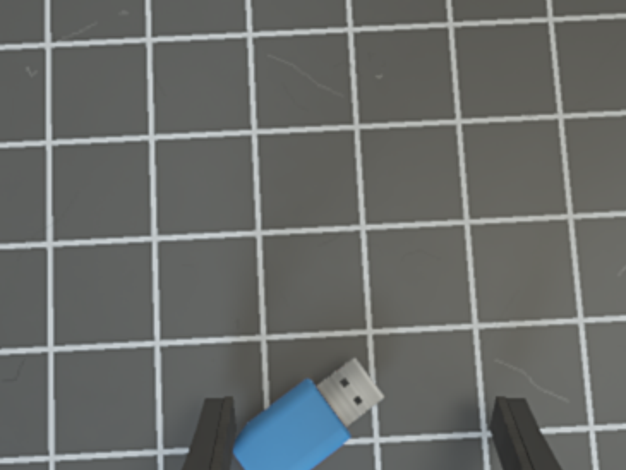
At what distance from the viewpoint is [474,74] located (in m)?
0.164

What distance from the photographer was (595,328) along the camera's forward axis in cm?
15.1

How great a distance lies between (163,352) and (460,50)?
0.112 metres

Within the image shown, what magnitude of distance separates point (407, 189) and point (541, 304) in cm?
4.5

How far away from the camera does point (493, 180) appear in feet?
0.519

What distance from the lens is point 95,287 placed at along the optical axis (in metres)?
0.153

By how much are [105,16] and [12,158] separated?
1.80 inches

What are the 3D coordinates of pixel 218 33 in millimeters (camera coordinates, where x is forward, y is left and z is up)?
(166, 25, 54)

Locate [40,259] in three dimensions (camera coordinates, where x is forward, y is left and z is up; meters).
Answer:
(0.154, 0.070, -0.007)

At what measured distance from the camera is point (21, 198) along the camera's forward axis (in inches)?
6.18

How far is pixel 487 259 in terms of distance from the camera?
6.07 inches

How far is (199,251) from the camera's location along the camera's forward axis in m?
0.155

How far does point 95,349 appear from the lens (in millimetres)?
150
